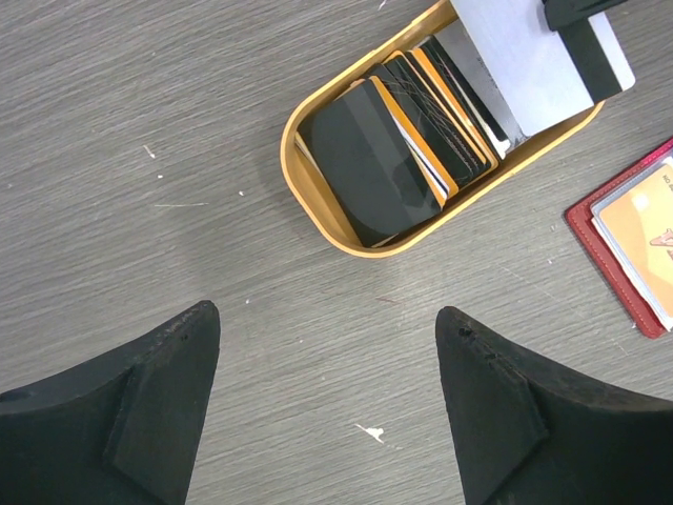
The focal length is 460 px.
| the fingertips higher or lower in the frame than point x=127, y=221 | lower |
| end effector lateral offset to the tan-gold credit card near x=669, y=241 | right: 21.7 cm |
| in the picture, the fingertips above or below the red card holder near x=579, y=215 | below |
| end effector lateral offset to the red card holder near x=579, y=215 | right: 16.2 cm |
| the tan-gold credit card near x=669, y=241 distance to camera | 28.6 cm |
